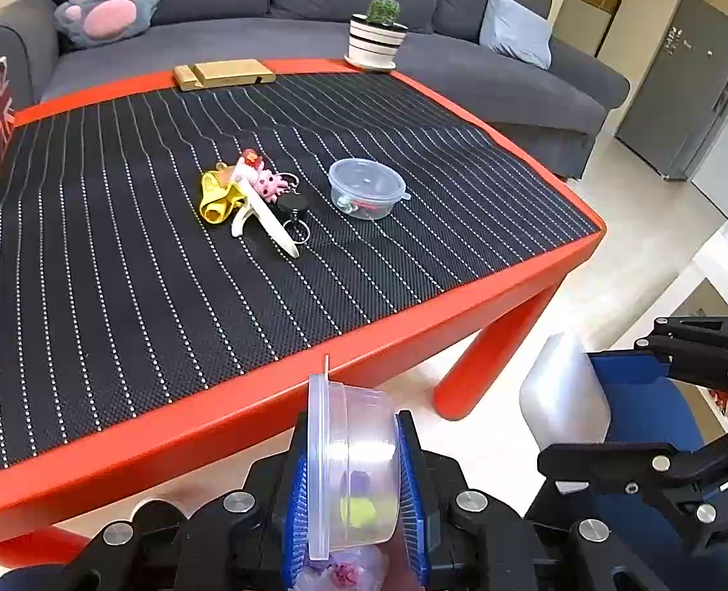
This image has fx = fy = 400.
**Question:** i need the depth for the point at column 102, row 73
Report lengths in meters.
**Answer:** It's 0.55 m away.

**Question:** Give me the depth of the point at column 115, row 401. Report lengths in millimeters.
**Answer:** It's about 166 mm away.

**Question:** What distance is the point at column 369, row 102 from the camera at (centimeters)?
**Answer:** I'd say 49 cm.

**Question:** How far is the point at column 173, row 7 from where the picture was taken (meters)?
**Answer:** Its depth is about 0.83 m.

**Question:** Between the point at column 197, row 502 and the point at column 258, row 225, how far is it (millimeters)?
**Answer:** It's about 484 mm.

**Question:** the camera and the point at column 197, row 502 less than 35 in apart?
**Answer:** Yep.

